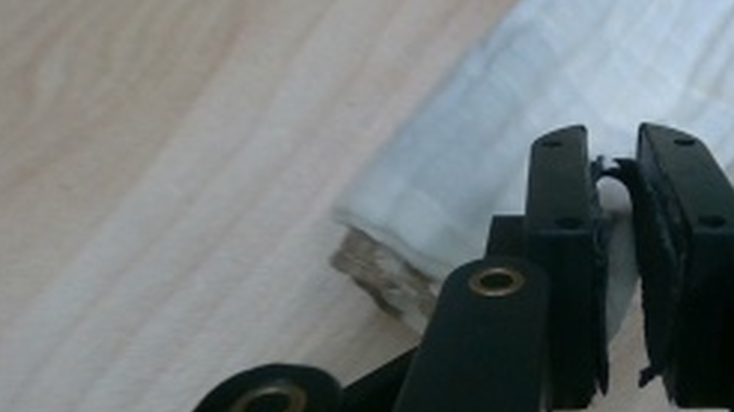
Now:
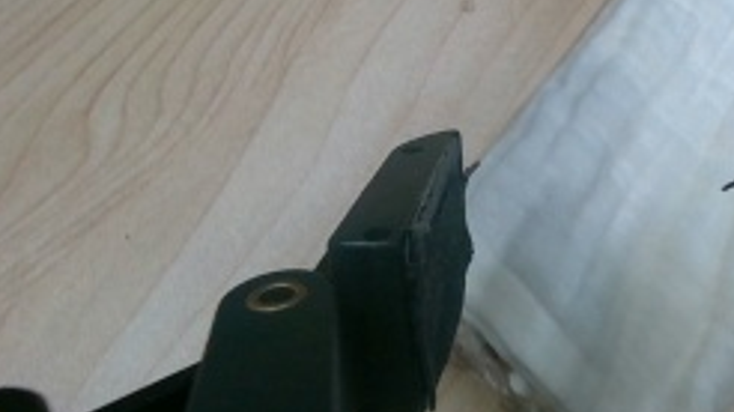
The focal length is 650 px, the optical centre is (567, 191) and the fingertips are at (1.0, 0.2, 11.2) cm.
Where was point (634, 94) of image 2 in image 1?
[548, 54]
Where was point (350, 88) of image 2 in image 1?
[297, 55]
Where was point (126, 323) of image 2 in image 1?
[59, 270]
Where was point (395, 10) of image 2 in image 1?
out of view
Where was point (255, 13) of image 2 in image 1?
out of view
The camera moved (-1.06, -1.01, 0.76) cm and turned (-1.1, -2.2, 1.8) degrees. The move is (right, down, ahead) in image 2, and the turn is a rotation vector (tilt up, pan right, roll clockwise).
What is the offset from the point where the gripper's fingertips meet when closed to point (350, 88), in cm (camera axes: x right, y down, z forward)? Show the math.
Match in image 1: (297, 55)
Lens distortion: small
Without the rotation = (297, 55) rotated by (1.1, 2.2, -1.8) degrees = (321, 52)
Parallax in y = 52 − 88 = -36 px
Pixels from centre = 52 − 191 = -139 px
Depth = (focal length × move down − pixels from centre × move ahead) ÷ parallax = (650 × (-1.01) − (-139) × 0.76) ÷ (-36) = (-656.5 − (-105.64)) ÷ (-36) = -550.86 ÷ (-36) = 15.3 cm
Right of the camera = (x − centre x) × depth ÷ focal length = (350 − 567) × 15.3 ÷ 650 = -5.1 cm
Down from the camera = (y − centre y) × depth ÷ focal length = (88 − 191) × 15.3 ÷ 650 = -2.4 cm
Offset = (right, down, depth) − fingertips = (-5.1, -2.4, 15.3) − (1.0, 0.2, 11.2) = (-6.1, -2.6, 4.1) cm
Would the fingertips close on that exact spot? no
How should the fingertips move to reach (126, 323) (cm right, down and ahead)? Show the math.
Match in image 1: (59, 270)
Lens distortion: small
Without the rotation = (59, 270) rotated by (1.1, 2.2, -1.8) degrees = (102, 270)
Parallax in y = 270 − 323 = -53 px
Pixels from centre = 270 − 191 = 79 px
Depth = (focal length × move down − pixels from centre × move ahead) ÷ parallax = (650 × (-1.01) − 79 × 0.76) ÷ (-53) = (-656.5 − 60.04) ÷ (-53) = -716.54 ÷ (-53) = 13.5 cm
Right of the camera ≈ -9.3 cm
Down from the camera ≈ 2.8 cm
Offset = (right, down, depth) − fingertips = (-9.3, 2.8, 13.5) − (1.0, 0.2, 11.2) = (-10.3, 2.6, 2.3) cm
Would the fingertips close on that exact spot? no
